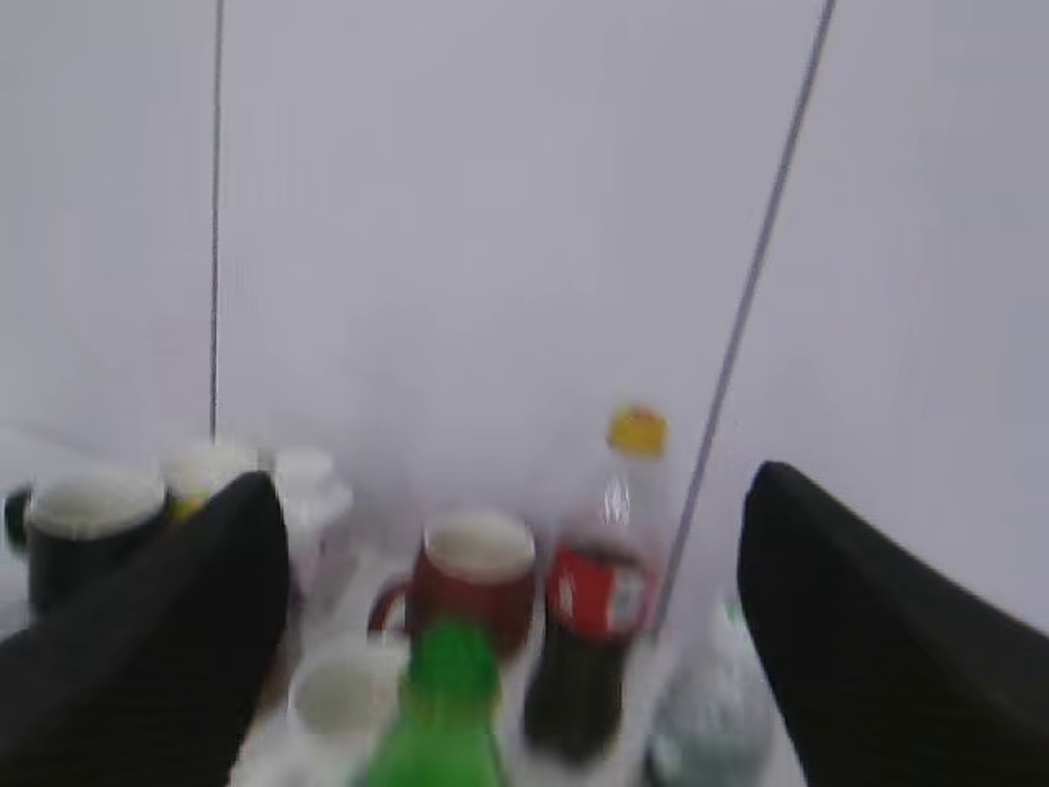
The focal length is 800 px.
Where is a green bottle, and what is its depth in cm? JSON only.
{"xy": [438, 745], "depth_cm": 34.0}
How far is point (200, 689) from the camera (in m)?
0.09
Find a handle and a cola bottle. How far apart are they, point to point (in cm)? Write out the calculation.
Handle: pixel (390, 594), depth ≈ 54.9 cm
Cola bottle: pixel (602, 582), depth ≈ 41.3 cm
Gap in the image plane ≈ 13.9 cm
Depth gap = 54.9 - 41.3 = 13.6 cm
Total distance = √(gap in the image plane² + depth gap²) = √(13.9² + 13.6²) = 19.4 cm
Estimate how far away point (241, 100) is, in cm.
57.2
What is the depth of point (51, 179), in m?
0.65
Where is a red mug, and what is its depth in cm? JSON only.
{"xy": [476, 564], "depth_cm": 54.4}
